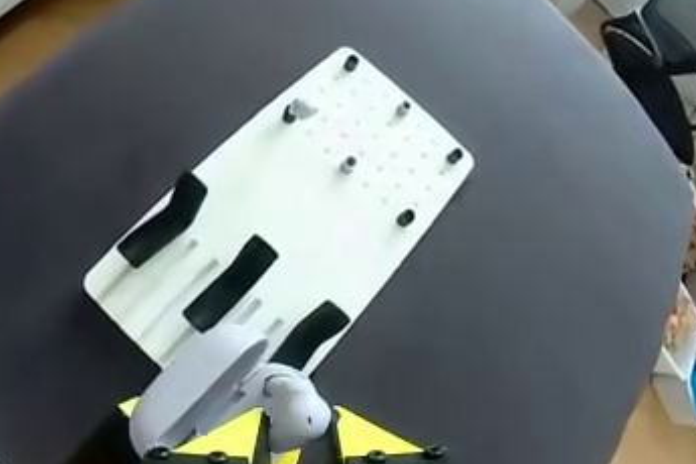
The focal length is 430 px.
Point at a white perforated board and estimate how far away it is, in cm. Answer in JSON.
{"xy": [277, 178], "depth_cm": 31.0}
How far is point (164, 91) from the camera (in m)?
0.31
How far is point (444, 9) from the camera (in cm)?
40.9
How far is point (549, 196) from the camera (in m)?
0.38
